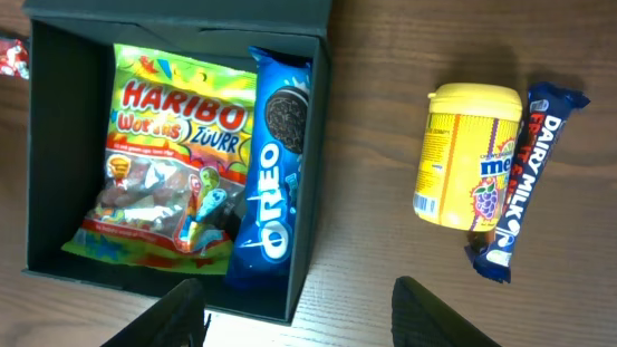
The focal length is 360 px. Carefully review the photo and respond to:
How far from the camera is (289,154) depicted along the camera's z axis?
0.839 ft

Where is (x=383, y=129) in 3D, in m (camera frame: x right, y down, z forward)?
(0.059, -0.034, 0.289)

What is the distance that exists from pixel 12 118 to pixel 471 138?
396 millimetres

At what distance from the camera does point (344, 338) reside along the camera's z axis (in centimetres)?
31.2

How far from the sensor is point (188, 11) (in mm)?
222

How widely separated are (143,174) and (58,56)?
0.348 ft

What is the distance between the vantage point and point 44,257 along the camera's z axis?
0.263 meters

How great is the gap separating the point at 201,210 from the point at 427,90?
198 mm

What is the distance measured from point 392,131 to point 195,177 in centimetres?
16.1

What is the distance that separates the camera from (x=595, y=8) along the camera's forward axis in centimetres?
26.2

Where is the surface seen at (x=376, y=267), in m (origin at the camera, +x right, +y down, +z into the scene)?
(0.056, 0.078, 0.302)

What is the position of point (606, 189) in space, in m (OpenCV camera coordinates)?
(0.219, 0.012, 0.274)

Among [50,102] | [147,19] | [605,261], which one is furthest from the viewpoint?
[605,261]

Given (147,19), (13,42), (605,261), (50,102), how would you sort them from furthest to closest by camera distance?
(13,42), (605,261), (50,102), (147,19)

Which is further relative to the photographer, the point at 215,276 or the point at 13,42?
the point at 13,42

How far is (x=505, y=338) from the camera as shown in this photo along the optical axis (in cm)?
29.5

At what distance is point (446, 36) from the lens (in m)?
0.276

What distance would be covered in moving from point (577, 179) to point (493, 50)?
0.114m

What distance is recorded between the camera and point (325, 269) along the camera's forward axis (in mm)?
307

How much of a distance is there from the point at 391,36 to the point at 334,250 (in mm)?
177

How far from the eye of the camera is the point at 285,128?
0.253 m

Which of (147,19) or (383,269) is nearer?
(147,19)

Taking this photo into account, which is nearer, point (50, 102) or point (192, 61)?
point (50, 102)
